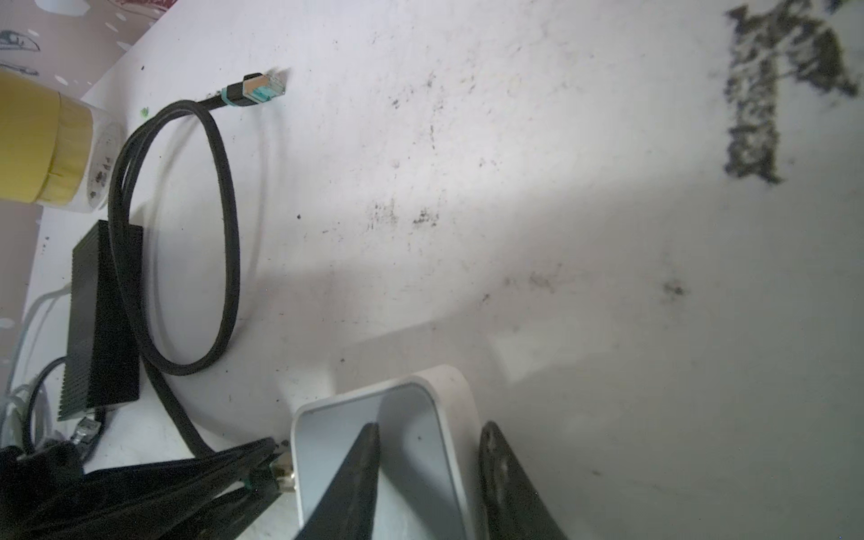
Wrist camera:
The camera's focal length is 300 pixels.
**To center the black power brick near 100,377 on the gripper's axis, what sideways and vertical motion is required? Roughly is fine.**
The sideways and vertical offset from the gripper's axis to the black power brick near 100,377 is 24 cm to the left and 8 cm down.

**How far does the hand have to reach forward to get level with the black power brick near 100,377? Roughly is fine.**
10 cm from the fingertips.

